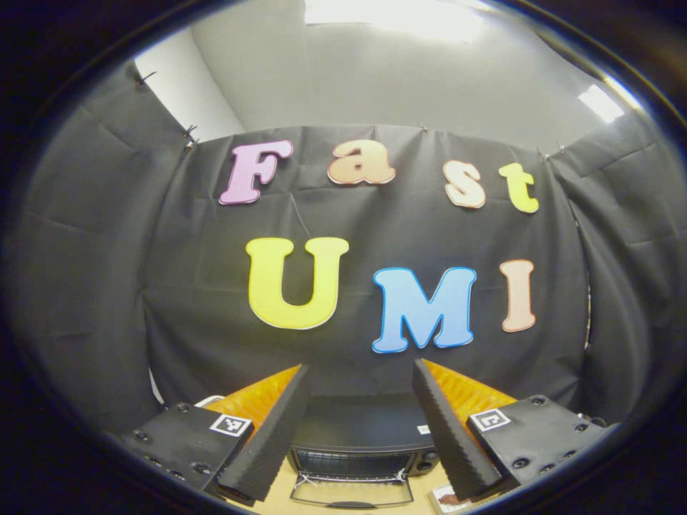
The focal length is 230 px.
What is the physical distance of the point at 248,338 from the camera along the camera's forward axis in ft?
2.24

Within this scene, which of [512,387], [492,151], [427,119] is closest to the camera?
[512,387]

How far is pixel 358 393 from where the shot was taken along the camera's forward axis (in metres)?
0.64

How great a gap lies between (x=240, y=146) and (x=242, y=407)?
1.16 m

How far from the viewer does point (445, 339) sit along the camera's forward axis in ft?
2.15

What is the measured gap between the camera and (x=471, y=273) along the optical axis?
0.70 metres

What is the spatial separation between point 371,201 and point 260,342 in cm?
67.3

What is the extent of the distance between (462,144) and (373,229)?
666 mm

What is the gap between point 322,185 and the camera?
0.82 meters

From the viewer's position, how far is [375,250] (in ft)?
2.44

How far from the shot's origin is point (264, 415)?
3.05 inches

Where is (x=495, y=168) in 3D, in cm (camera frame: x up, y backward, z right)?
(46.7, -79.8, 68.3)

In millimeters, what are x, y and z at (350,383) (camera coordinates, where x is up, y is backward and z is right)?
(-466, -646, 17)

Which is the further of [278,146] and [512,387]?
[278,146]

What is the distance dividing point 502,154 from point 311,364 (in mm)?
1320

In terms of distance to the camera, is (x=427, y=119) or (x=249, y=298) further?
(x=427, y=119)

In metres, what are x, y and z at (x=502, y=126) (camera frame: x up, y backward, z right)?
(1.637, -1.631, 1.697)

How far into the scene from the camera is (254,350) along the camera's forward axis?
2.206 feet

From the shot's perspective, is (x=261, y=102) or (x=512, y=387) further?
(x=261, y=102)

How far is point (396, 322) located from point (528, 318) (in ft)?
1.79

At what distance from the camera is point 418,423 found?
403mm

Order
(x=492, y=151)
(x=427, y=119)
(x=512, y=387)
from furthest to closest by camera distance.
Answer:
(x=427, y=119), (x=492, y=151), (x=512, y=387)

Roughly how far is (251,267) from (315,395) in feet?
1.78
